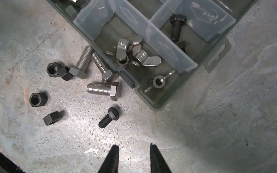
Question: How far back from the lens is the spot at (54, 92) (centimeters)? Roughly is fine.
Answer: Roughly 19 cm.

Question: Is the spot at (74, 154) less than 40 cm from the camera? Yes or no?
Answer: Yes

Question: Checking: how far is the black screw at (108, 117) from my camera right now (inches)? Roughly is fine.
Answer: That's 7 in.

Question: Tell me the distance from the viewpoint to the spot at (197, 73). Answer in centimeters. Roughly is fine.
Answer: Around 19 cm.

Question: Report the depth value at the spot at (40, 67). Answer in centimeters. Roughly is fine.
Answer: The spot at (40, 67) sits about 19 cm away.

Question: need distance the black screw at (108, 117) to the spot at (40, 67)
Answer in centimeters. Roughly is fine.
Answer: That's roughly 15 cm.

